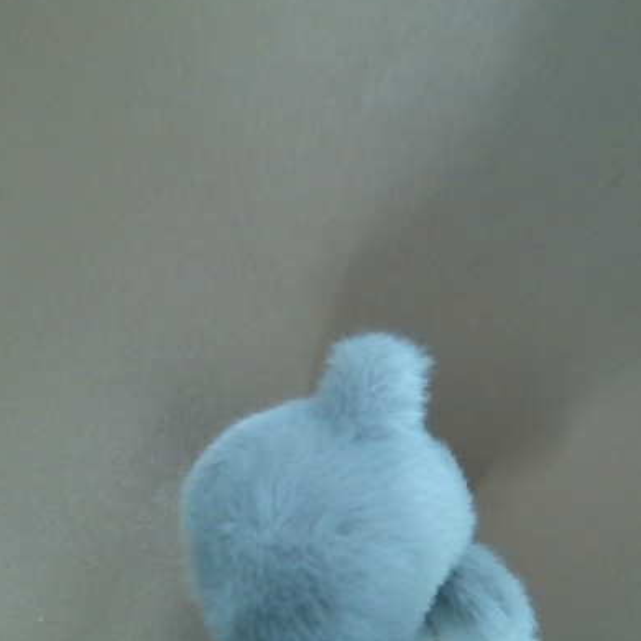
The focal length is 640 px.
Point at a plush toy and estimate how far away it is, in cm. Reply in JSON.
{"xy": [337, 561], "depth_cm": 12.7}
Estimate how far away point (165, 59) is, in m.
0.197
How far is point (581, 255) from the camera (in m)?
0.210
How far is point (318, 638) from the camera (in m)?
0.117
